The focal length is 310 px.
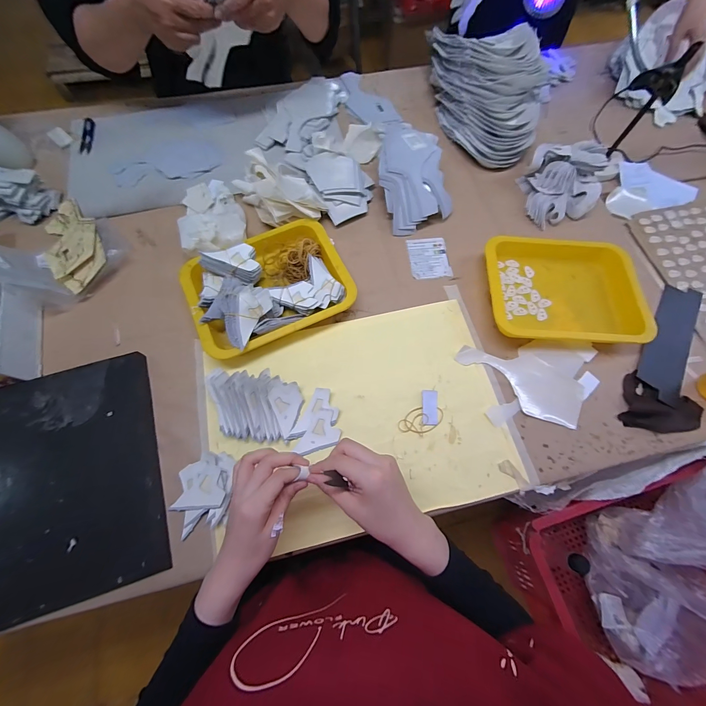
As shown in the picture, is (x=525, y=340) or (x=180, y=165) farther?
(x=180, y=165)

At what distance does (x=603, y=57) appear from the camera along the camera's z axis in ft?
2.718

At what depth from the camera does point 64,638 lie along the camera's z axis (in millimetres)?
926

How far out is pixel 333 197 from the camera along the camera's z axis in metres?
0.589

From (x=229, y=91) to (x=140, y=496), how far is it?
843 mm

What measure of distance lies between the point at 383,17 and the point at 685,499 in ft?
8.836

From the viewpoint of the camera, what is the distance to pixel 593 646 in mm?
677

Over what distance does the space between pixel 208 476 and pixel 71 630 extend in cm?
106.6

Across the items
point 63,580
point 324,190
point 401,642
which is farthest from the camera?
point 324,190

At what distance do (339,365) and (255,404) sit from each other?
5.61 inches

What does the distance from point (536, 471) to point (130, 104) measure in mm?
1078

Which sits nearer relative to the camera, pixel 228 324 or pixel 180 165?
pixel 228 324

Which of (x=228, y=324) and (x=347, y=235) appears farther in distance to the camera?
(x=347, y=235)

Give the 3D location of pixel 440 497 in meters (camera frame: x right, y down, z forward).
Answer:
(0.122, 0.200, 0.432)

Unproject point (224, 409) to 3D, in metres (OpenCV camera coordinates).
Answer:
(-0.185, 0.082, 0.449)

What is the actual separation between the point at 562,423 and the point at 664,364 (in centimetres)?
20.9

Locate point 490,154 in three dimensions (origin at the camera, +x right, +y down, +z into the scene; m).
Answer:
(0.283, -0.409, 0.643)

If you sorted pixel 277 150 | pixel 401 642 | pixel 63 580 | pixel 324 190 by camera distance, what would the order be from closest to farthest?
pixel 401 642
pixel 63 580
pixel 324 190
pixel 277 150

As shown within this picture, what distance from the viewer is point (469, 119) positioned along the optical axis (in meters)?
0.655

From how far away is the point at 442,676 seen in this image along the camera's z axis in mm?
221

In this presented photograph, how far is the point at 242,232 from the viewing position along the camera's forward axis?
1.807ft

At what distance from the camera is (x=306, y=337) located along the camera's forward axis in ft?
1.689

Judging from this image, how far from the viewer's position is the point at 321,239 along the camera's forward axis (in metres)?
0.540
